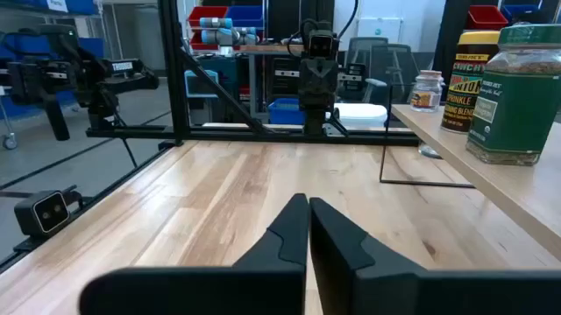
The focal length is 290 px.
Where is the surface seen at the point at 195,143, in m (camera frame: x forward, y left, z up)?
(0.745, 0.229, 0.042)

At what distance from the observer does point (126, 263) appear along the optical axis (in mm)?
333

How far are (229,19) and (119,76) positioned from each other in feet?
7.72

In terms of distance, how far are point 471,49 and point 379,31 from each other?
15.783ft

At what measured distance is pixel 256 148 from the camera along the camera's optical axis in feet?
2.35

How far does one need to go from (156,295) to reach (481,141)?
284mm

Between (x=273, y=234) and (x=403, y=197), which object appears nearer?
(x=273, y=234)

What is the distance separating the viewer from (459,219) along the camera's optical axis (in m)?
0.42

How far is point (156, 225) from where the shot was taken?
40.8cm

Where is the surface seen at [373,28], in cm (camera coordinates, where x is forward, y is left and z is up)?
(448.5, -145.5, 209.5)

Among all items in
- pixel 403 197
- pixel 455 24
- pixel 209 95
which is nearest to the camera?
pixel 403 197

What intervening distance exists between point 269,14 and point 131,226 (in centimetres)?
371.2

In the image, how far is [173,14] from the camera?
67.7 cm

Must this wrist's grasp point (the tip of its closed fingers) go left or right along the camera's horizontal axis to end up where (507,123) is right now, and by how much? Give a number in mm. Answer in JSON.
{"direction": "right", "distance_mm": 170}

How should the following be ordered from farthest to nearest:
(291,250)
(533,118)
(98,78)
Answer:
(98,78) → (533,118) → (291,250)

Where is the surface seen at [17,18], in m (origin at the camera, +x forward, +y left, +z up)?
(3.502, 3.277, 1.755)

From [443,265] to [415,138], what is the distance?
480 millimetres

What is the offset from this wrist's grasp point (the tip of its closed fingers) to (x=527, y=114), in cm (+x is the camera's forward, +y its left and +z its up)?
(11.0, -18.0, 5.4)

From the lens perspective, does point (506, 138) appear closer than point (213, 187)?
Yes

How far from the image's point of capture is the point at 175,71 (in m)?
0.71

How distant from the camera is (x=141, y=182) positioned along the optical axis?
0.53m

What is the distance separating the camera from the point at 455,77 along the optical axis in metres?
0.33

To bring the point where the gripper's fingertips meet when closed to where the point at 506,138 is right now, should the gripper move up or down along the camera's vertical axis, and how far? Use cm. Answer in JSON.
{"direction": "up", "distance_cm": 3.6}

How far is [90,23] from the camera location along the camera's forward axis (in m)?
4.38

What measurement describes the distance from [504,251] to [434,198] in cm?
14.0

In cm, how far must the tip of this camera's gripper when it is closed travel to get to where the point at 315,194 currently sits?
38.9

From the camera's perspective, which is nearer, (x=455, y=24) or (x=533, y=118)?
(x=533, y=118)
